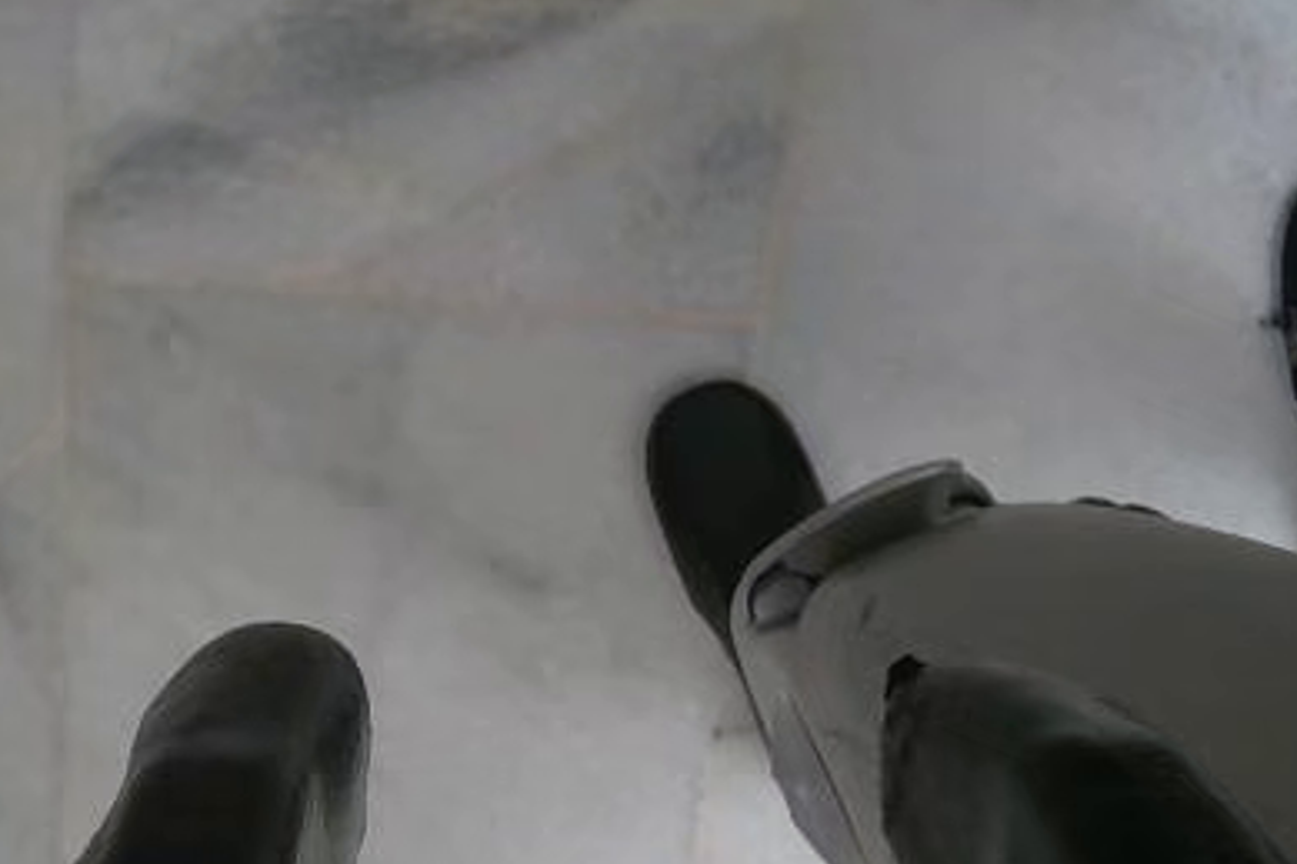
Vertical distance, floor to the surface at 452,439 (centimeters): 0.0
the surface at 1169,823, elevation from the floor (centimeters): 55.8
